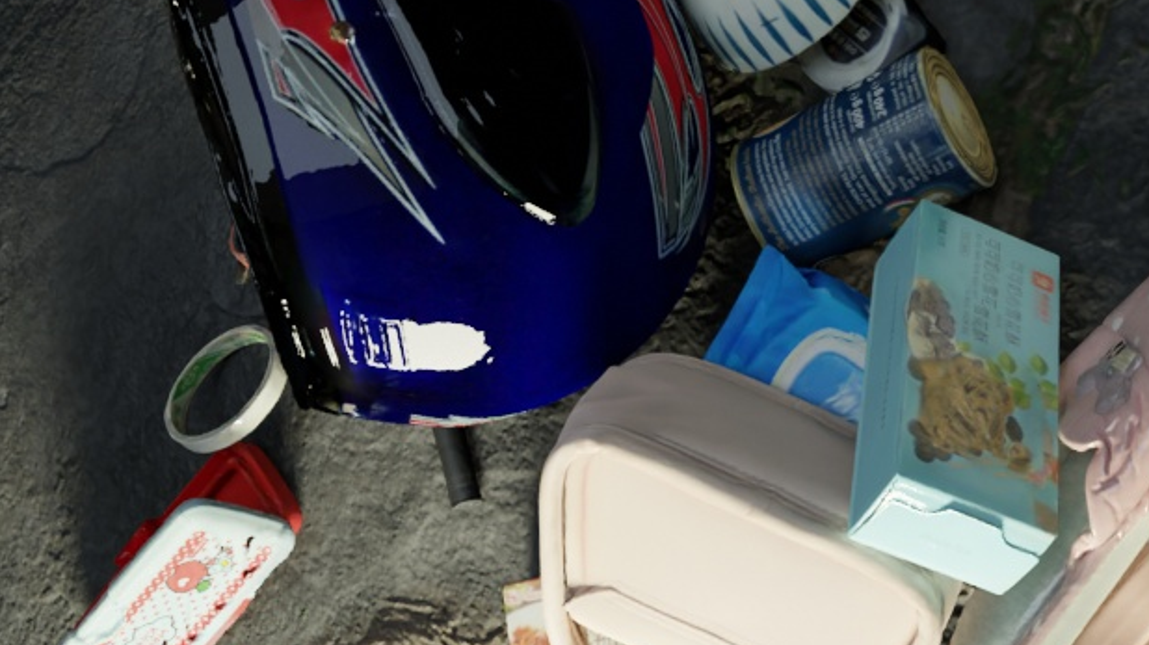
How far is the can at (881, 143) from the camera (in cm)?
83.4
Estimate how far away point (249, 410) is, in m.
1.033
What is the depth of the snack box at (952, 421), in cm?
74.8
